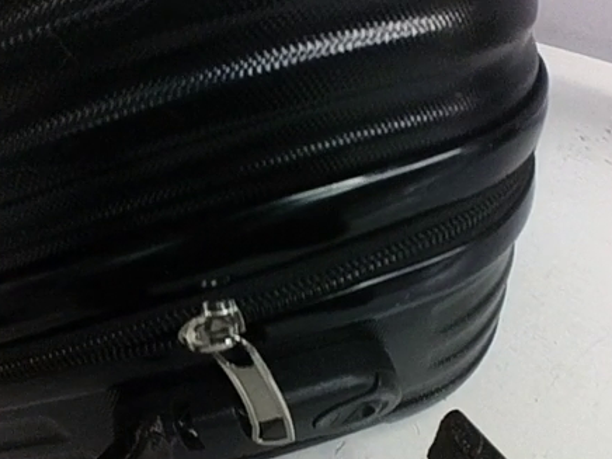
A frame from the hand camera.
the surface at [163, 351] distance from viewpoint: 10.9 centimetres
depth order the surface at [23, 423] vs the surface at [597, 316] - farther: The surface at [597, 316]
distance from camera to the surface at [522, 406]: 17.9 centimetres
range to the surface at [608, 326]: 19.5 centimetres
